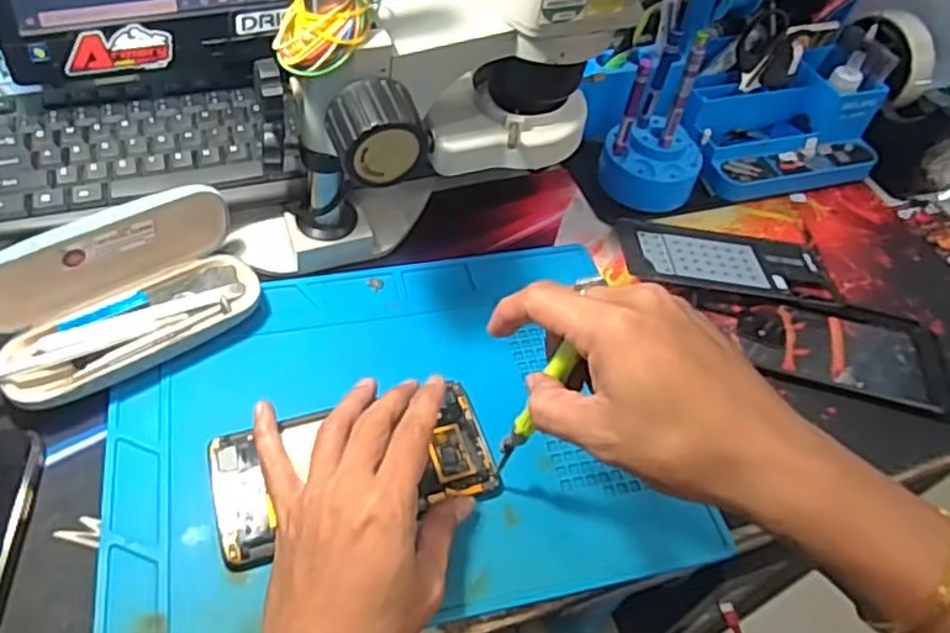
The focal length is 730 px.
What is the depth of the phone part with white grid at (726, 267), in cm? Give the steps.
Opposite edges: (620, 246), (829, 278)
True size ≈ 15.9 cm
Apparent size = √((829 - 620)² + (278 - 246)²) = 211 px
Depth = focal length · true size / apparent size = 730 · 15.9 / 211 = 55.0 cm
